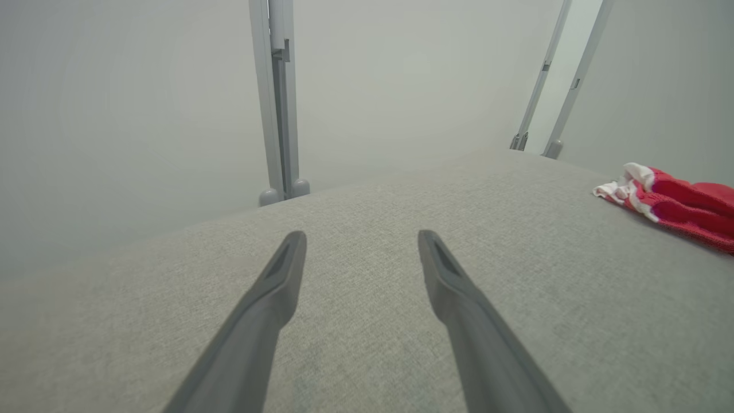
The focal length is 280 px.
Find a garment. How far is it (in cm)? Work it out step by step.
Position in the image: (671, 203)
Edge pixels: (661, 227), (680, 179)
Span in pixels = √((680 - 661)² + (227 - 179)²) = 52 px
Actual span ≈ 5.5 cm
Distance = focal length × actual span / span in pixels = 280 × 5.5 / 52 = 29.6 cm
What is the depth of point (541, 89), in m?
1.02
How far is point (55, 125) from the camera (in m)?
0.33
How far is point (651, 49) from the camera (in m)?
0.74
